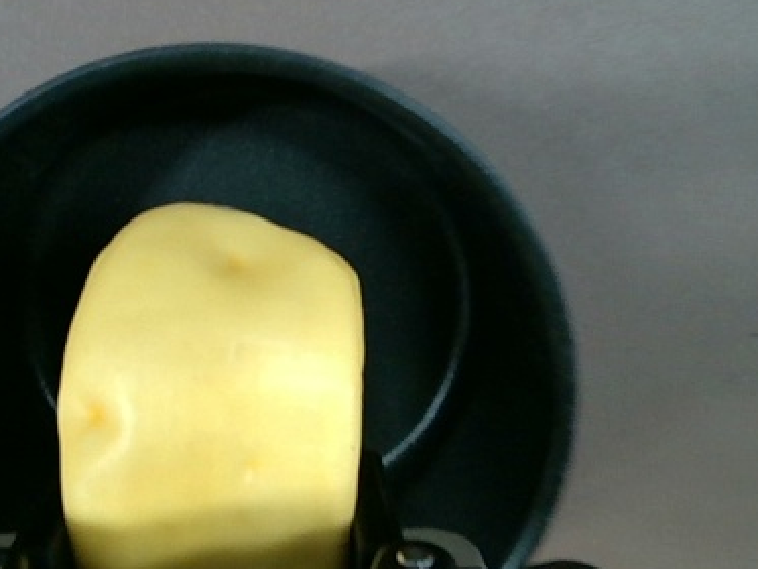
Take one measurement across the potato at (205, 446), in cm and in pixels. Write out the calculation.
Physical size ≈ 4.9 cm
Endpoints: (61, 446), (358, 446)
Size in the image = 358 - 61 = 297 px
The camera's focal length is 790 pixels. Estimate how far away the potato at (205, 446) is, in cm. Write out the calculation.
Depth = focal length × physical size / size in the image = 790 × 4.9 / 297 = 13.0 cm
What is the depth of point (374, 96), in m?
0.179
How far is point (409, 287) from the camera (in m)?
0.264
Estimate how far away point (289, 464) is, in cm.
12.9
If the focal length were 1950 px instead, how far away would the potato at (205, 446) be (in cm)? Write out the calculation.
Depth = focal length × physical size / size in the image = 1950 × 4.9 / 297 = 32.2 cm
